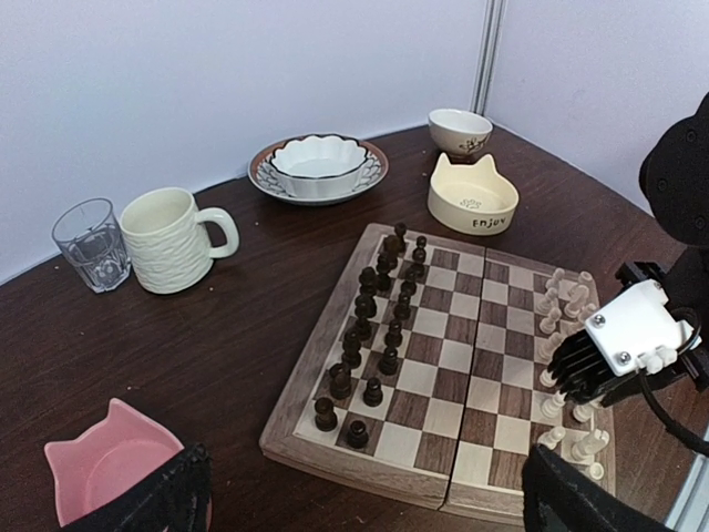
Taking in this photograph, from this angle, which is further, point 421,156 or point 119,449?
point 421,156

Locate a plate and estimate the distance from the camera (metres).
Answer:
(376, 169), 0.530 metres

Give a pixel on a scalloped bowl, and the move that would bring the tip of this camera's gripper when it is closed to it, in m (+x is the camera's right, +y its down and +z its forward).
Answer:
(319,155), offset (-0.073, -0.243, 0.470)

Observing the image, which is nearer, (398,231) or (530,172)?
(398,231)

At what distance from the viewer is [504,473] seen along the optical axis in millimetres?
239

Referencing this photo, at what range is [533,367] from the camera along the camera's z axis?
1.010ft

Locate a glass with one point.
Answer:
(90,245)

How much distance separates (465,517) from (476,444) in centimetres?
5.9

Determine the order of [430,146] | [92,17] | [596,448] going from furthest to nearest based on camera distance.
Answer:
1. [430,146]
2. [92,17]
3. [596,448]

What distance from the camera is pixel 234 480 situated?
0.25 m

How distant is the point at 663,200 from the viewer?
12.7cm

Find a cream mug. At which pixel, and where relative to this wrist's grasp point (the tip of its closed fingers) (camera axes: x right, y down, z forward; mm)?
(172, 239), offset (-200, -91, 256)

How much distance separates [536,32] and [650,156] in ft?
2.44

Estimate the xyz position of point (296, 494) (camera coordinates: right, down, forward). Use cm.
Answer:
(-5.3, 16.6, 24.9)

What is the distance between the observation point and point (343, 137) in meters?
0.55

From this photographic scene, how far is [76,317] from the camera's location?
35.3cm

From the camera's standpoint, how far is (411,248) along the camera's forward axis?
0.41 m

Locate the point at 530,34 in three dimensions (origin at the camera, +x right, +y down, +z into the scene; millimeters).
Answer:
(369, -541, 659)

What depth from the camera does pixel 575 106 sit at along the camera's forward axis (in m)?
0.66

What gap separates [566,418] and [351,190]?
0.38 m

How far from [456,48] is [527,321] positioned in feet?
2.17
